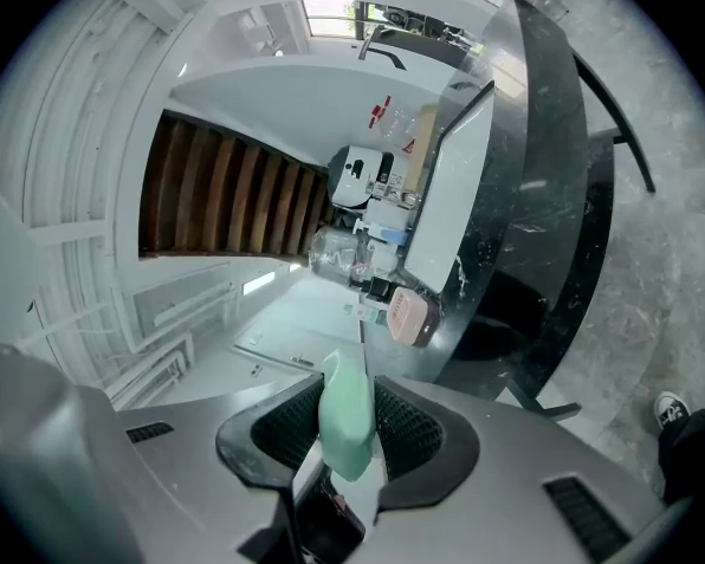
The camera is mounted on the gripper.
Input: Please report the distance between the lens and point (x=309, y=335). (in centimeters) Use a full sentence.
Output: Point (x=309, y=335) lies at roughly 274.6 cm from the camera.
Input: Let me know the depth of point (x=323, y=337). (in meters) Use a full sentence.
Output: Relative to the camera, point (x=323, y=337) sits at a depth of 2.799 m.
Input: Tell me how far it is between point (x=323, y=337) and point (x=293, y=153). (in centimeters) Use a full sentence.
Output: As the crow flies, point (x=323, y=337) to point (x=293, y=153) is 261.3 cm.
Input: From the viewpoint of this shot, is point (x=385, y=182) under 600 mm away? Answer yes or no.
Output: No.
